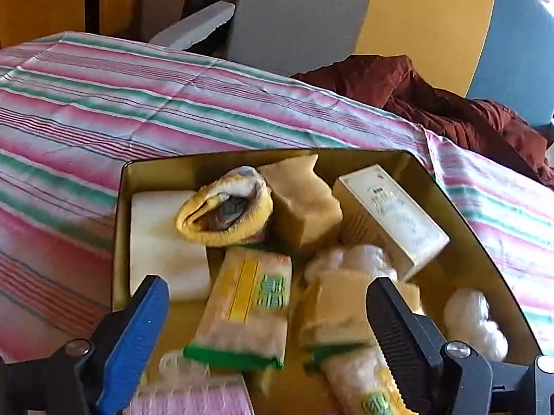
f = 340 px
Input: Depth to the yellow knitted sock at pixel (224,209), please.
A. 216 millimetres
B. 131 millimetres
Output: A.
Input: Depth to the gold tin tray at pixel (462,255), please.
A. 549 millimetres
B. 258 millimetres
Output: B.
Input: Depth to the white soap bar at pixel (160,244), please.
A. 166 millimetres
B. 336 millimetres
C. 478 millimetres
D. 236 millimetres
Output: D.
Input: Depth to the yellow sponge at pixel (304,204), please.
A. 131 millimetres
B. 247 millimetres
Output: B.
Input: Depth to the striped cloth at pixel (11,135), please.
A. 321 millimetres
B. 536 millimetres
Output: A.
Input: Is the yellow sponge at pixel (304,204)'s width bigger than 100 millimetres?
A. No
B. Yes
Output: A.
